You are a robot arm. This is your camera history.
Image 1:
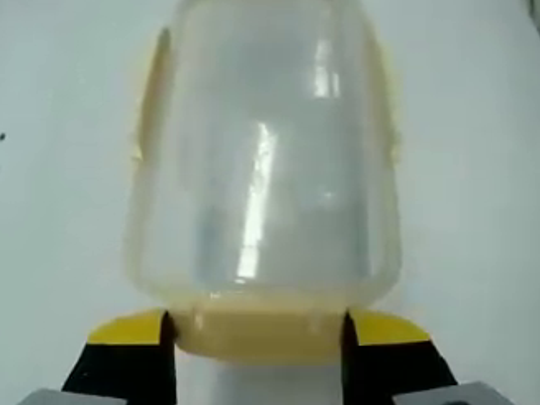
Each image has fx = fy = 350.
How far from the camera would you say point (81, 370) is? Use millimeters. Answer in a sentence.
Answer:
It's about 74 millimetres away.
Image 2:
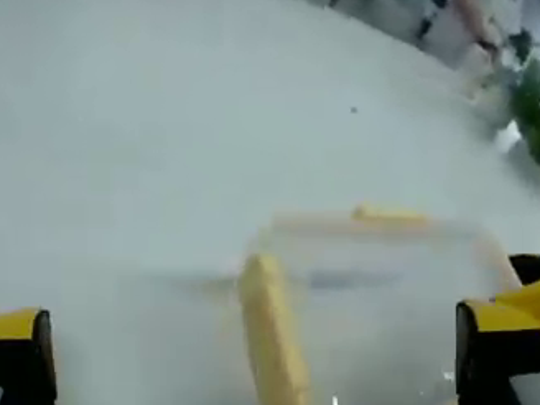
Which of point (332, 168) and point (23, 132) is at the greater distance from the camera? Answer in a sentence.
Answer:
Point (332, 168) is deeper.
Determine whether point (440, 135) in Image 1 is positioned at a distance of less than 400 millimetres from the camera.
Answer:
yep
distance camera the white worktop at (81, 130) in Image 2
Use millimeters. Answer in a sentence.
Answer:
It's roughly 218 millimetres from the lens.
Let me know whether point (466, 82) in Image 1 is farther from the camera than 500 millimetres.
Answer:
nope
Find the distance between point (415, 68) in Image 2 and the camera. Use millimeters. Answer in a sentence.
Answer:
It's 813 millimetres away.
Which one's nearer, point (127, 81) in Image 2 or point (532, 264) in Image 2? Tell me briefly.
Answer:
Looks like point (532, 264) in Image 2.
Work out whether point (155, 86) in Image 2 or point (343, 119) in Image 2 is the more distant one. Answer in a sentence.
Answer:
Point (343, 119) in Image 2 is more distant.
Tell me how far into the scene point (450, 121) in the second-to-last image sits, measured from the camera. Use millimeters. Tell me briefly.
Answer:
Depth: 243 millimetres.
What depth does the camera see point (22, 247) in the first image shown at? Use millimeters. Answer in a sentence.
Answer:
It's 261 millimetres away.
